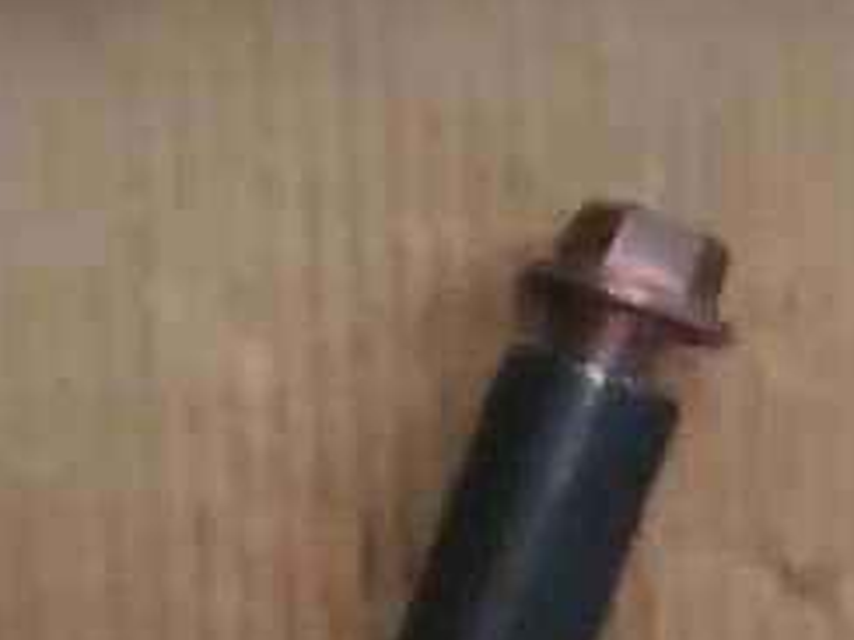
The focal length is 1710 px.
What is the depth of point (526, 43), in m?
0.171
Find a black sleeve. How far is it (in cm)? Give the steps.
Pixel: (544, 543)
Edge pixels: (444, 508), (619, 572)
Size in pixels = sqrt((619 - 444)**2 + (572 - 508)**2) = 186 px
Real size ~ 1.7 cm
Depth = focal length * real size / size in pixels = 1710 * 1.7 / 186 = 15.6 cm
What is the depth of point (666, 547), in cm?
17.9
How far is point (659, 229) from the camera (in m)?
0.155
